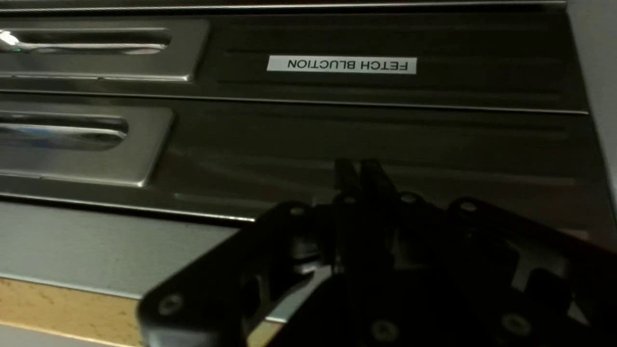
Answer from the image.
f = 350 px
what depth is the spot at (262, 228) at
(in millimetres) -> 110 millimetres
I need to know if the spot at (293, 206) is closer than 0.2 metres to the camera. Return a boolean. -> true
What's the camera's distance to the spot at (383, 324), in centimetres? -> 7 centimetres
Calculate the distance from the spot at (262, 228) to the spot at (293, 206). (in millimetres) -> 15 millimetres
